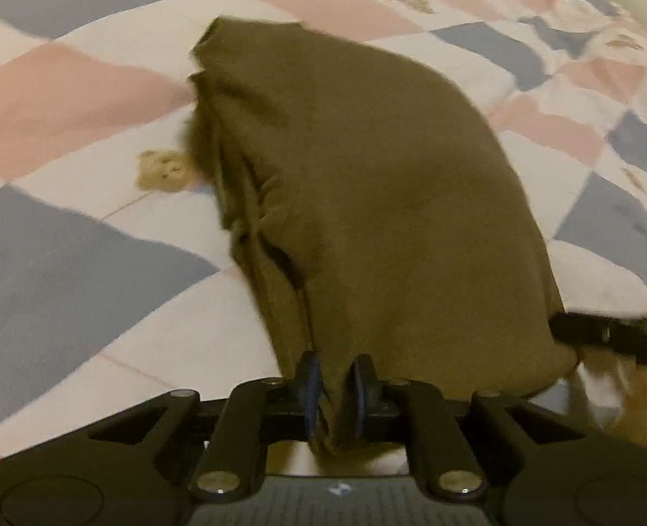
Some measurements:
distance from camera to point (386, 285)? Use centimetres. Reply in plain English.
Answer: The z-distance from the camera to point (386, 285) is 16.8 centimeters.
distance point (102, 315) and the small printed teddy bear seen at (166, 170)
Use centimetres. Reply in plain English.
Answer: Between point (102, 315) and the small printed teddy bear seen at (166, 170), the distance is 8.8 centimeters.
